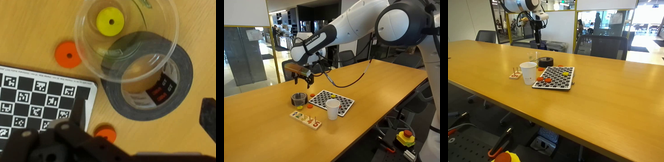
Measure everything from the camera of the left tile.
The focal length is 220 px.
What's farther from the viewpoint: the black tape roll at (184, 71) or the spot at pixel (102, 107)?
spot at pixel (102, 107)
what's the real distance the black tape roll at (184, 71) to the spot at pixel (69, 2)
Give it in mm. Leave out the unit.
173
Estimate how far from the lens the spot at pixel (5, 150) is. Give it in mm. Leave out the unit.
95
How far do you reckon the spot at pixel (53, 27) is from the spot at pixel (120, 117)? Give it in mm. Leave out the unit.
178
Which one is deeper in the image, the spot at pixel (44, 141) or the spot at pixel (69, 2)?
spot at pixel (69, 2)
